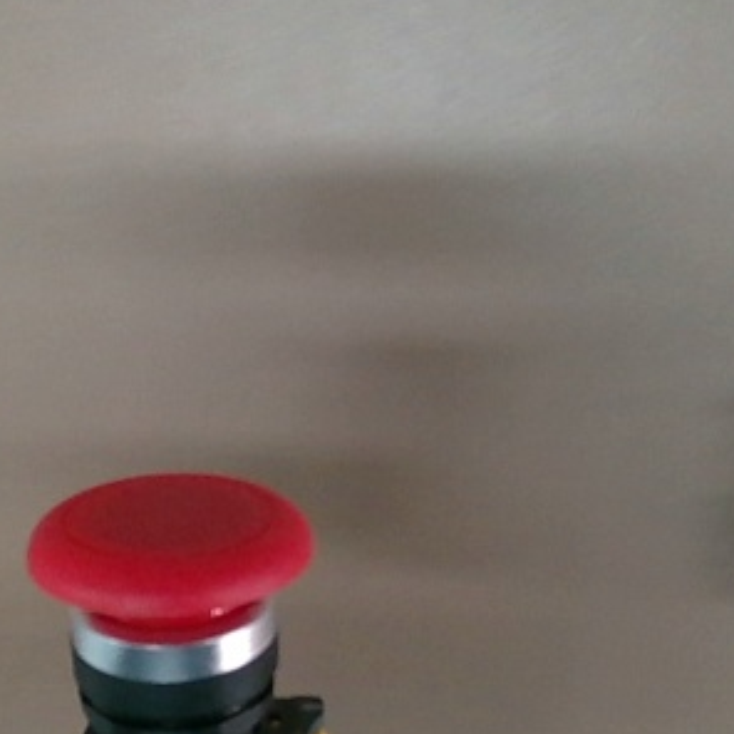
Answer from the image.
depth from camera for the red-capped button
Somewhere near 0.129 m.
Give your best guess for how wide the red-capped button is.
Maybe 0.038 m.
